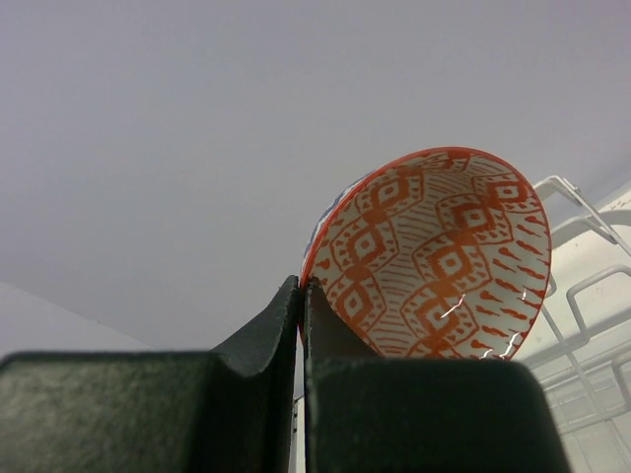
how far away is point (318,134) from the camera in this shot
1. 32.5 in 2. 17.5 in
2
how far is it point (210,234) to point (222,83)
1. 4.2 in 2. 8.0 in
2
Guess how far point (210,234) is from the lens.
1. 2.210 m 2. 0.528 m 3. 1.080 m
2
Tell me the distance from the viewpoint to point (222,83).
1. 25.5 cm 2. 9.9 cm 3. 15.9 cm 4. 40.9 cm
4
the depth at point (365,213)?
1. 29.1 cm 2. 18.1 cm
2
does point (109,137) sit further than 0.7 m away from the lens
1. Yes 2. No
2
